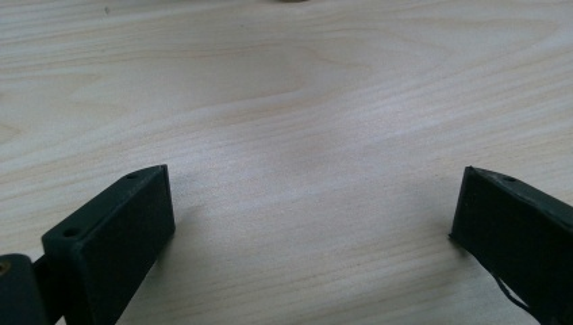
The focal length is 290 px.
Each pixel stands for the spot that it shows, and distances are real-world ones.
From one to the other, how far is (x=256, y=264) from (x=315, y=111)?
0.06 metres

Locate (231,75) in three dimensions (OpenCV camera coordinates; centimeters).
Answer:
(-2.2, -3.6, 12.2)

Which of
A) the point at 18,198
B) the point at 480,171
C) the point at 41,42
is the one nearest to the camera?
the point at 480,171

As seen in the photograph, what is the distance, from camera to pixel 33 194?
100 mm

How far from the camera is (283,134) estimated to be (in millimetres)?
109

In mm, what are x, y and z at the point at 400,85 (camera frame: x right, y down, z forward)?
(47, -31, 120)

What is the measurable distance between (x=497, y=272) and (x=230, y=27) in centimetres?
13.6

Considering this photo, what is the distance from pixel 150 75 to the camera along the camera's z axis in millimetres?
123

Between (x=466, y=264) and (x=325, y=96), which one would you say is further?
(x=325, y=96)

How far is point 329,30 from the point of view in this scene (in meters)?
0.14

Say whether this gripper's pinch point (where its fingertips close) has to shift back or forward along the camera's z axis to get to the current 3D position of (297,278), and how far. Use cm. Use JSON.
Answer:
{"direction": "back", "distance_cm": 2.5}

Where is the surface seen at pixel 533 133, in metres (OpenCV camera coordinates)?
(0.094, -0.011, 0.110)

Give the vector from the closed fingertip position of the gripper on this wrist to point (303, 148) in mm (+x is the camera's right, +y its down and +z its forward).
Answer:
(-4, -12, -6)

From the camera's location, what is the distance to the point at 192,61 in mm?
126

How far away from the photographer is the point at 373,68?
0.12 m

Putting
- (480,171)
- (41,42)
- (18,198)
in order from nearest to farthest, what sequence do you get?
(480,171) < (18,198) < (41,42)

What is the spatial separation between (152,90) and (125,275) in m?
0.08

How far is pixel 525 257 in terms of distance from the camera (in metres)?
0.07

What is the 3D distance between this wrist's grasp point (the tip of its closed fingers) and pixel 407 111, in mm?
45

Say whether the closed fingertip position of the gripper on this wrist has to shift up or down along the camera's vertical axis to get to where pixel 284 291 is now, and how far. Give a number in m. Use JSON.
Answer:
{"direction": "down", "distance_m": 0.032}

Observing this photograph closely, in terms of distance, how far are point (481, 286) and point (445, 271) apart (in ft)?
0.04

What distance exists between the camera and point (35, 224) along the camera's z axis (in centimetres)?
9.5

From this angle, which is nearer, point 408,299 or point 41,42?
point 408,299

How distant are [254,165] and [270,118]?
0.067ft

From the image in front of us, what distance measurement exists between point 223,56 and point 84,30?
7.0 cm

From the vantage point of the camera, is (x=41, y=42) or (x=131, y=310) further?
(x=41, y=42)

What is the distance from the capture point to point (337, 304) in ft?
0.28
